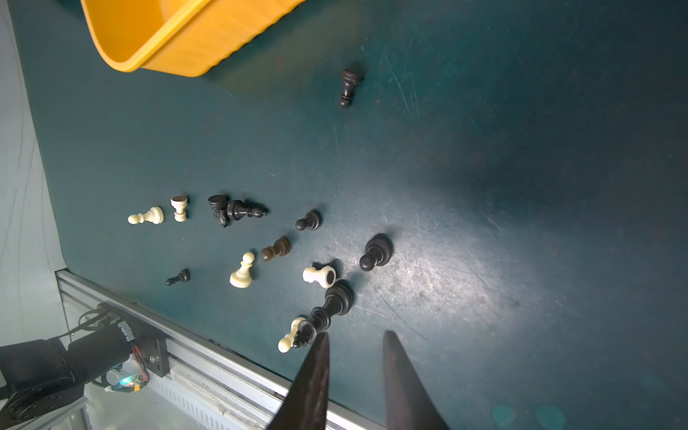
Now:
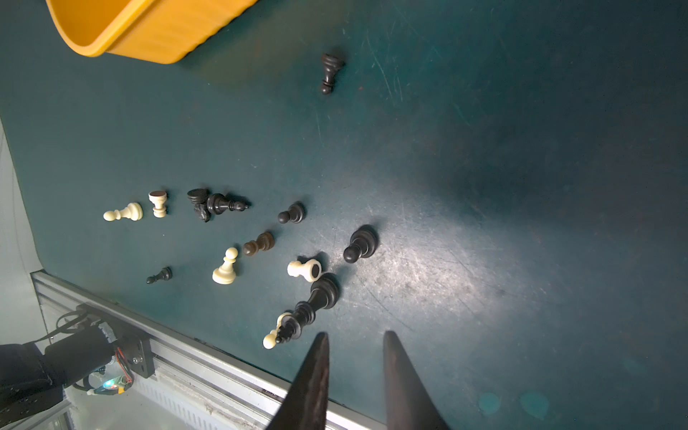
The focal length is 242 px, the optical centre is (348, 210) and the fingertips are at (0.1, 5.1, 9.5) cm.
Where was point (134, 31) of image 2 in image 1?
[167, 48]
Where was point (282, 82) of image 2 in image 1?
[301, 95]
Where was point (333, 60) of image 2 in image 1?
[352, 75]
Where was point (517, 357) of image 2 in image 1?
[532, 369]
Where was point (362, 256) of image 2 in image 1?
[377, 264]
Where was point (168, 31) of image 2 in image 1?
[197, 47]
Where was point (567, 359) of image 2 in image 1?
[583, 373]
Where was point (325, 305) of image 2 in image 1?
[339, 311]
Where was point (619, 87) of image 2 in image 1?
[638, 104]
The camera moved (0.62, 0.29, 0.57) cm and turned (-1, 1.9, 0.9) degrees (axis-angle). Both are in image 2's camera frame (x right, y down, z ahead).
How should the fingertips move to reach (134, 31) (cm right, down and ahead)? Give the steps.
In image 1: (167, 48)
Lens distortion: small, but non-square pixels can throw off triangulation
Estimated depth ≈ 17.1 cm
Right of the camera ≈ -15.2 cm
Down from the camera ≈ -11.9 cm
From the fingertips = (right, down, depth) − fingertips = (-15.2, -11.9, 17.1) − (0.1, 5.1, 9.5) = (-15.3, -17.0, 7.6) cm
Would the fingertips close on that exact spot? no
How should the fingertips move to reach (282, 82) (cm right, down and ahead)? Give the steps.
In image 1: (301, 95)
Lens distortion: small
Corrected for the turn = (301, 95) rotated by (1, -1.9, -0.9) degrees = (290, 90)
Shift in x = 290 − 282 = 8 px, too small to triangulate
Estimated depth ≈ 20.0 cm
Right of the camera ≈ -5.5 cm
Down from the camera ≈ -10.0 cm
From the fingertips = (right, down, depth) − fingertips = (-5.5, -10.0, 20.0) − (0.1, 5.1, 9.5) = (-5.6, -15.1, 10.5) cm
Would the fingertips close on that exact spot? no
